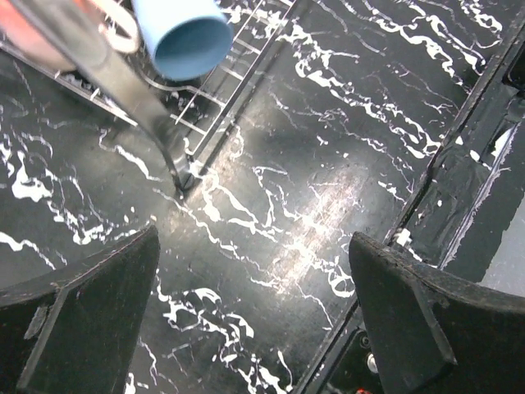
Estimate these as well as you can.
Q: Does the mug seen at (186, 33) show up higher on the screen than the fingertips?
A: yes
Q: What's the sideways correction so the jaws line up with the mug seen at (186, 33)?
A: 6.6 centimetres to the left
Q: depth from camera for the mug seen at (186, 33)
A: approx. 30.3 centimetres
